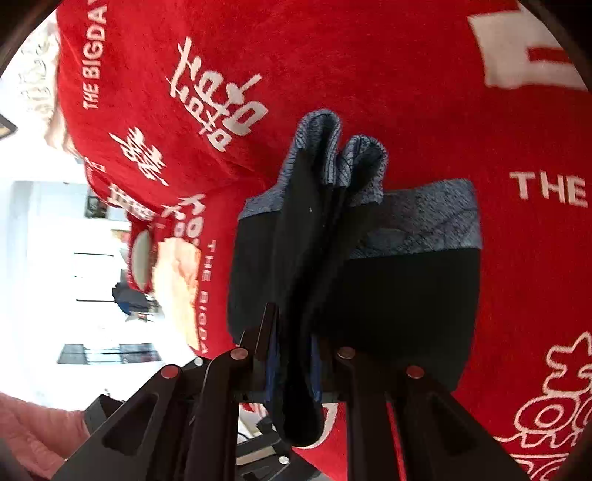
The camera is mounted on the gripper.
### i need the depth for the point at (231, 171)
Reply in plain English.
About 15 in from the camera.

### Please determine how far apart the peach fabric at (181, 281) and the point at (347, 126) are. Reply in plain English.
I get 24 in.

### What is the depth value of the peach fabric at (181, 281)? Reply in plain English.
The peach fabric at (181, 281) sits about 25 in away.

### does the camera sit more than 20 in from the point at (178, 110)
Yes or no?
No

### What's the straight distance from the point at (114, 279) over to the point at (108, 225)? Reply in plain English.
Roughly 37 in.

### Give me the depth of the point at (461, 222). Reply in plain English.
That's 5 in.

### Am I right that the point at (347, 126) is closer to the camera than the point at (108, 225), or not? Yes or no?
Yes

